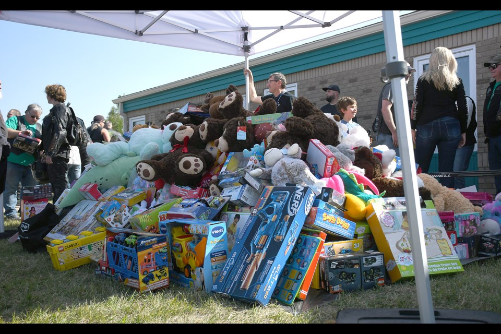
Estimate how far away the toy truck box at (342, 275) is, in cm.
249.2
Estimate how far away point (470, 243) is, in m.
3.18
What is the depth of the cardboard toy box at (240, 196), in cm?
315.0
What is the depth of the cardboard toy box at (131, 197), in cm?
399.4
